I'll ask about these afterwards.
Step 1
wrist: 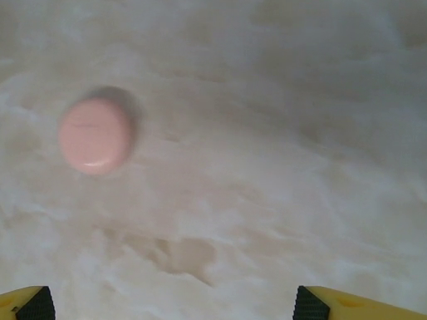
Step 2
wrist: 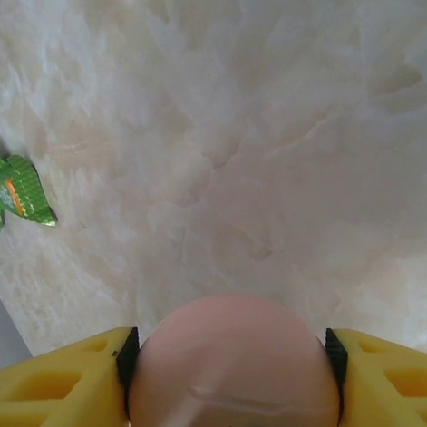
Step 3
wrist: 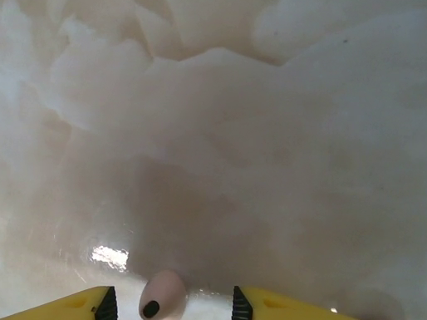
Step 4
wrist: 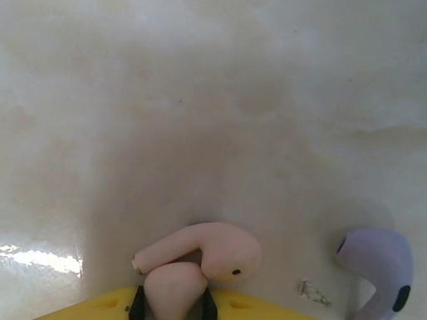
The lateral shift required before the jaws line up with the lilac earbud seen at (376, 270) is five centimetres to the right.
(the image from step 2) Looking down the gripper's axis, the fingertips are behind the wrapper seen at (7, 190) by nineteen centimetres.
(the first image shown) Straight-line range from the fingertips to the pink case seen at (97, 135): fifteen centimetres.
